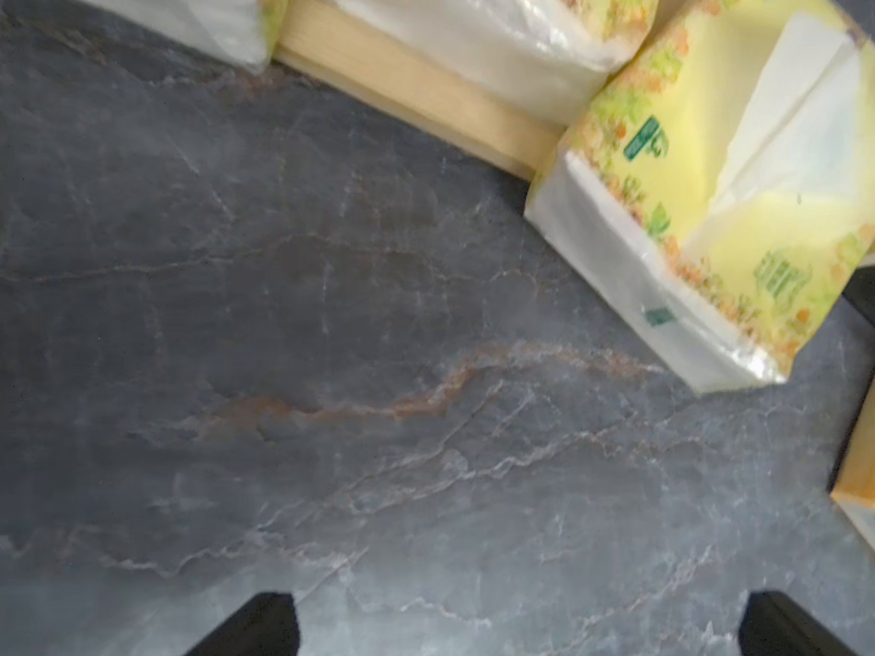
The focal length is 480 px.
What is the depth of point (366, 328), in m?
0.16
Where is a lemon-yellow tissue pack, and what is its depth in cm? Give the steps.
Location: (713, 197)
Opposite edges: (630, 64), (850, 273)
Apparent span = sqrt((850 - 630)^2 + (273 - 64)^2) = 303 px
Physical span ≈ 9.5 cm
Distance from the camera = focal length * physical span / apparent span = 480 * 9.5 / 303 = 15.0 cm
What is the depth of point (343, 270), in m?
0.16
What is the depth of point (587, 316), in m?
0.20
